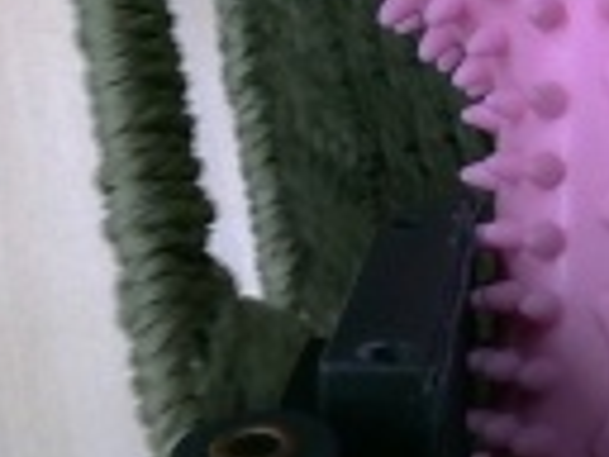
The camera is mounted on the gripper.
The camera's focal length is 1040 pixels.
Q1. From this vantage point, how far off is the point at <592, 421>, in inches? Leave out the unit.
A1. 3.0

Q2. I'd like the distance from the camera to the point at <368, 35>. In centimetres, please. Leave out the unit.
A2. 24.0

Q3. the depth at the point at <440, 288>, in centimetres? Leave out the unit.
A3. 7.9

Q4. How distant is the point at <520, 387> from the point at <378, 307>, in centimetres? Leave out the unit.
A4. 1.3

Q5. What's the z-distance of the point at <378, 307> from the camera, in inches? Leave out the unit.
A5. 3.1

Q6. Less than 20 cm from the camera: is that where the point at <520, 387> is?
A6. Yes.

